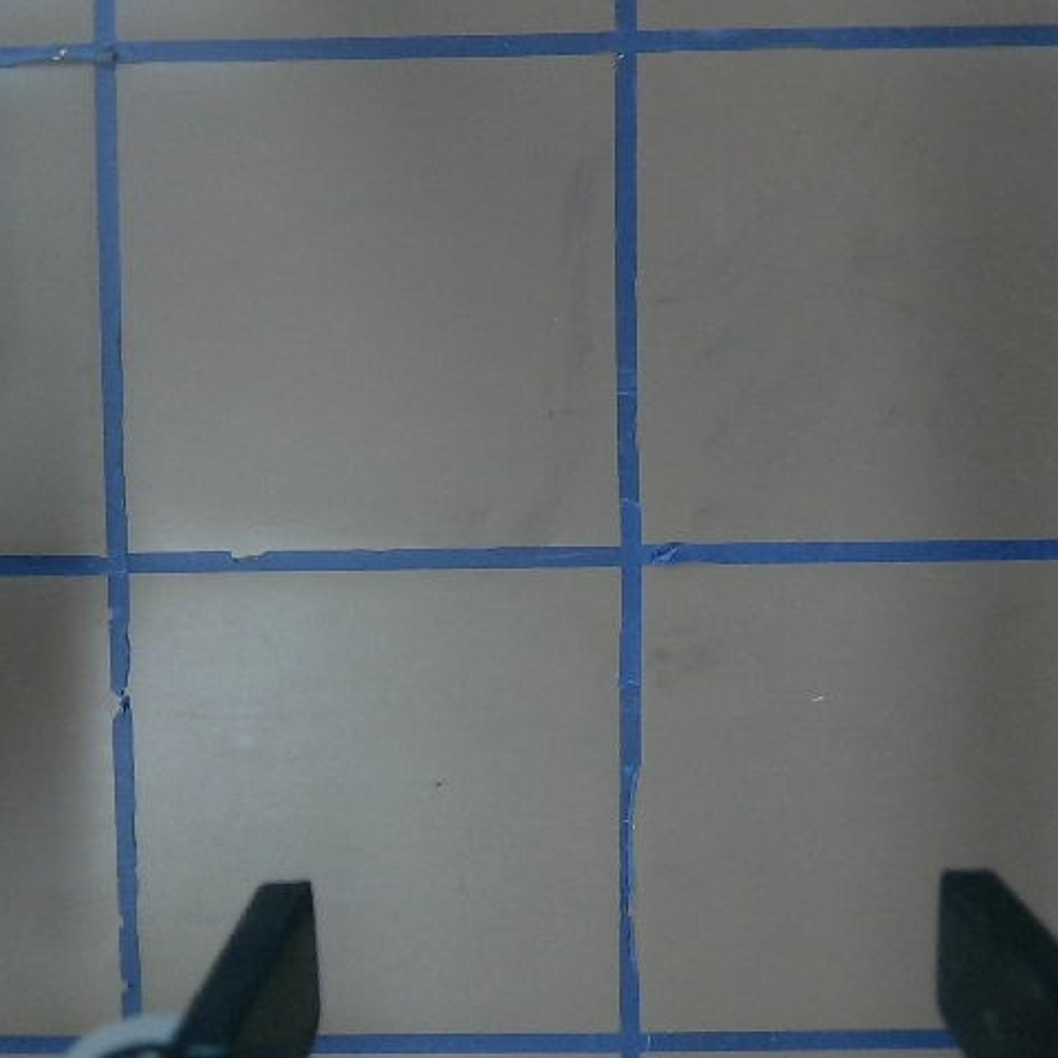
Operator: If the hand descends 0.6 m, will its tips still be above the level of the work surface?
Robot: no
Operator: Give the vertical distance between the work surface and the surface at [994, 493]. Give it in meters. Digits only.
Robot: 0.000
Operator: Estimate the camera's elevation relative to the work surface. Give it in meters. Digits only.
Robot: 0.483
